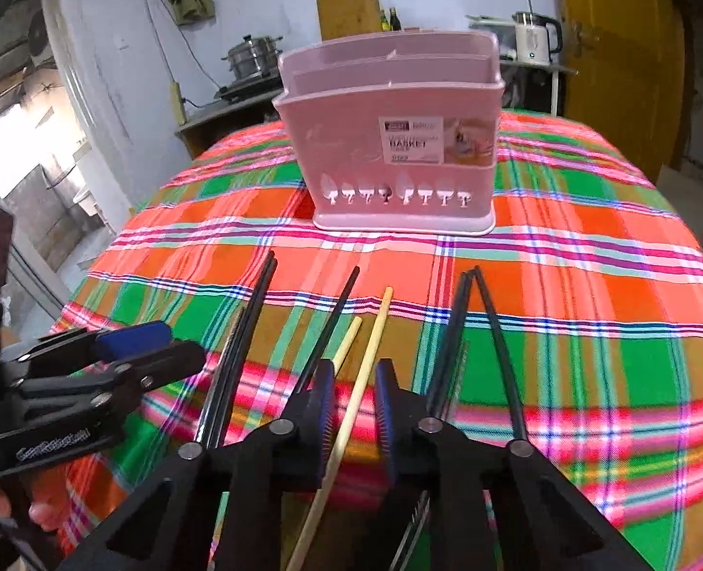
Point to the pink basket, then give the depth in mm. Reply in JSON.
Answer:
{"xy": [393, 138], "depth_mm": 168}

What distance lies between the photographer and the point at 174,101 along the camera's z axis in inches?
41.65

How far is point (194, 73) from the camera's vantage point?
1.158m

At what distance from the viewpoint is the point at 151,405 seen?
0.519ft

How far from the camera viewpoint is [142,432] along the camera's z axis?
0.144 m

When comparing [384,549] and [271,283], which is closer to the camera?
[384,549]

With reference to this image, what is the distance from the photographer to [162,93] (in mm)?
987

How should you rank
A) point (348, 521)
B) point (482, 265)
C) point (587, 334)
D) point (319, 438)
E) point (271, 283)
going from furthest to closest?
point (271, 283), point (482, 265), point (587, 334), point (348, 521), point (319, 438)

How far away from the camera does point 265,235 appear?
0.244 m

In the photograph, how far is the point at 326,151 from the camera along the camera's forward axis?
189 mm

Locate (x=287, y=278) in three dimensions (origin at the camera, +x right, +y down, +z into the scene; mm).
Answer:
(-45, -5, 208)

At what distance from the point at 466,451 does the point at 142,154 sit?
4.905 ft

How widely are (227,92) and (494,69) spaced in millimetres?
1352

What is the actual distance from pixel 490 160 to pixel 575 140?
9.77 inches

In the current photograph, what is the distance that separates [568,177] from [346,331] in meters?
0.256

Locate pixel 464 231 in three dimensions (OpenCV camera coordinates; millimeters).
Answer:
(82, -39, 204)

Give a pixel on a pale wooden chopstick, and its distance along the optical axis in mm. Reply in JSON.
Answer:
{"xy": [354, 399], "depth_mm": 138}

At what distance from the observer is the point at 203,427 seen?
0.468ft

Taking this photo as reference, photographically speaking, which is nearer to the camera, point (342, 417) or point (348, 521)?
point (348, 521)
